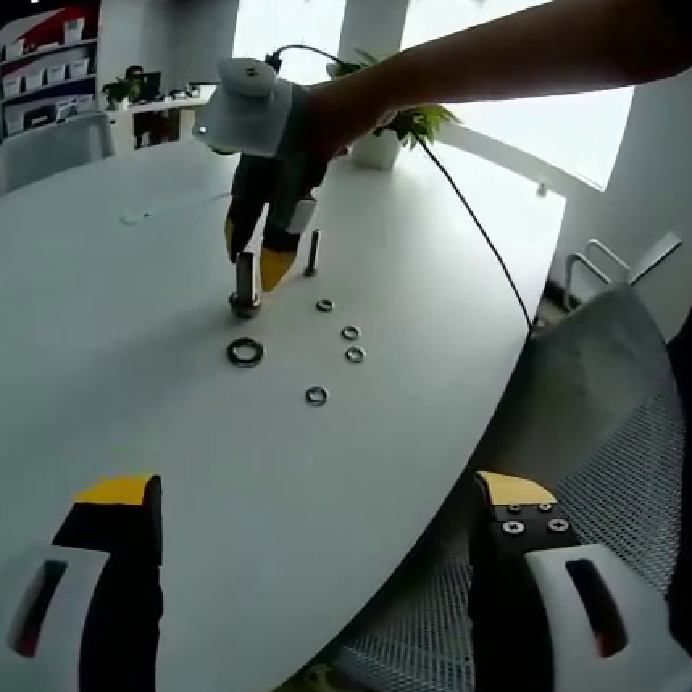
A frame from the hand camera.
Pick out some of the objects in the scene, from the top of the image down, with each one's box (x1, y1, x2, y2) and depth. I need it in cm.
green potted plant: [327, 48, 460, 169], 86.6 cm
green potted plant: [102, 77, 140, 111], 230.1 cm
small metal bolt: [229, 252, 261, 319], 34.6 cm
small metal nut: [305, 386, 329, 406], 28.8 cm

